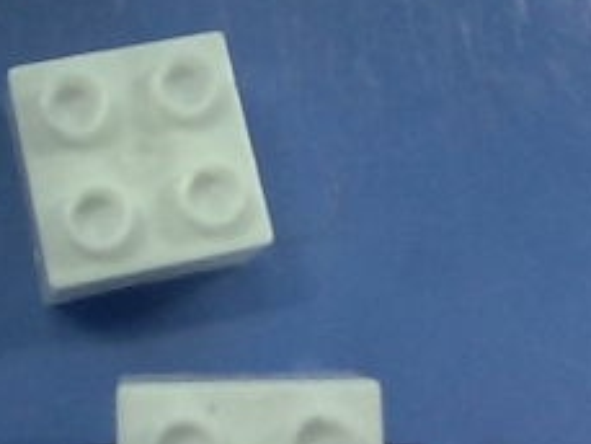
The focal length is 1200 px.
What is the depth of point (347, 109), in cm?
19.5
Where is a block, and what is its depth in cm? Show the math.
Location: (132, 135)
Endpoints: (115, 49), (161, 277)
Size in the image = sqrt((161 - 115)^2 + (277 - 49)^2) = 233 px
Actual size: about 3.3 cm
Distance from the camera = focal length * actual size / size in the image = 1200 * 3.3 / 233 = 17.0 cm
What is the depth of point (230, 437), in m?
0.143
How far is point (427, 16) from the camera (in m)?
0.201
